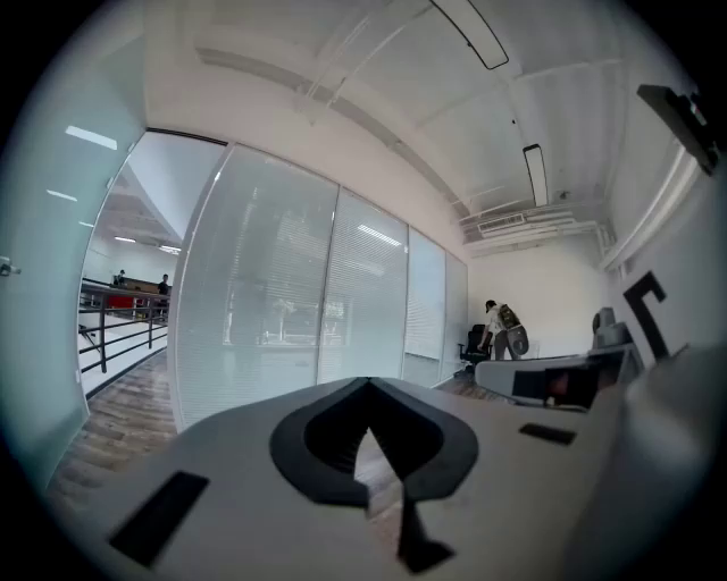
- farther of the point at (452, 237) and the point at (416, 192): The point at (452, 237)
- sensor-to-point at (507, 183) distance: 7.8 feet
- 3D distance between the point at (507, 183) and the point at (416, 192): 6.1 feet
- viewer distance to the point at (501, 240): 10.7 feet
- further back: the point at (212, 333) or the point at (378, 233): The point at (378, 233)
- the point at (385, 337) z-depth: 6.8 feet
